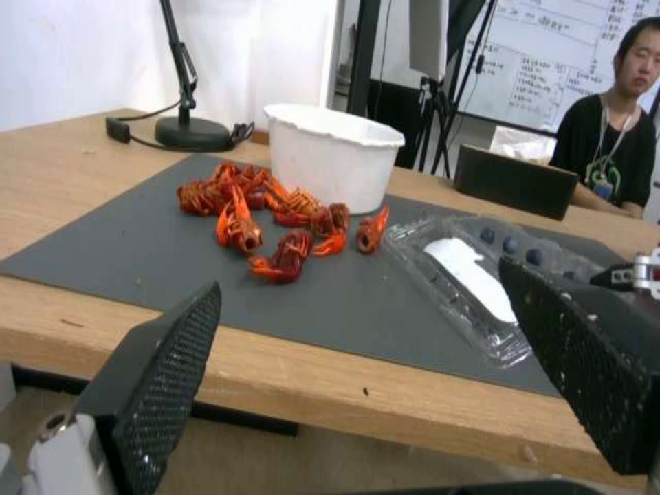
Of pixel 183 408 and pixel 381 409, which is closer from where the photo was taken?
pixel 183 408

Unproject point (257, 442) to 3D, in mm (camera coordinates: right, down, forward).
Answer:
(-237, 477, 1124)

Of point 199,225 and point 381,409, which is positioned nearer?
point 381,409

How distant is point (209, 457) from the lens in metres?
1.06

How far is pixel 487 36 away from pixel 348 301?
2536 millimetres

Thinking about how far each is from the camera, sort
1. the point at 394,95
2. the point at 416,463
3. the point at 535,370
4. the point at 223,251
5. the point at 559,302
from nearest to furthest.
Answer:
the point at 559,302 < the point at 535,370 < the point at 223,251 < the point at 416,463 < the point at 394,95

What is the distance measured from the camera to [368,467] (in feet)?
3.71

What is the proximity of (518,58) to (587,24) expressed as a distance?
1.476 feet

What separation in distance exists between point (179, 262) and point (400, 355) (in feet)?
0.71

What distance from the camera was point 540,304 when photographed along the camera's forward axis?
0.10 metres

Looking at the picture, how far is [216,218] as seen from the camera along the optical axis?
41.7 cm

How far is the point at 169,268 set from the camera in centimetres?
31.7

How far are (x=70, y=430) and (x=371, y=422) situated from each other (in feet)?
0.65

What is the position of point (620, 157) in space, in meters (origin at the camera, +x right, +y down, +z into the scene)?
(1.524, -0.370, 1.737)

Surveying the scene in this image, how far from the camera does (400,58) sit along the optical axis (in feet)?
8.30

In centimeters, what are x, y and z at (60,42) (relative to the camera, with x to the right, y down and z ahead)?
(-62.8, -36.9, 78.3)

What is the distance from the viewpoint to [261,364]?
0.24 m

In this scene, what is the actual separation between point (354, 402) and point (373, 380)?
0.02 metres

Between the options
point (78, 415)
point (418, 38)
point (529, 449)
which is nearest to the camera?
point (78, 415)

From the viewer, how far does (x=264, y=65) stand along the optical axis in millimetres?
753

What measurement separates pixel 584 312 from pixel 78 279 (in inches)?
13.36

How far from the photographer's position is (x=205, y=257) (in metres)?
0.34

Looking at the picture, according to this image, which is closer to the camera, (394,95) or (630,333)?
(630,333)
